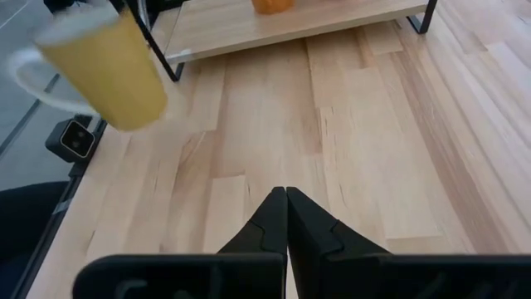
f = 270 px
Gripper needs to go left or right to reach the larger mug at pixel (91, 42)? Left
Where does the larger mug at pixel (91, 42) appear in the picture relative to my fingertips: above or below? Above
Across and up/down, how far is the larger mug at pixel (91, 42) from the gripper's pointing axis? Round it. 16 cm to the left / 6 cm up
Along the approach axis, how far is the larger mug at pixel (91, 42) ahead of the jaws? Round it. Around 16 cm
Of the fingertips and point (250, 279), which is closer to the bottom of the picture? Point (250, 279)
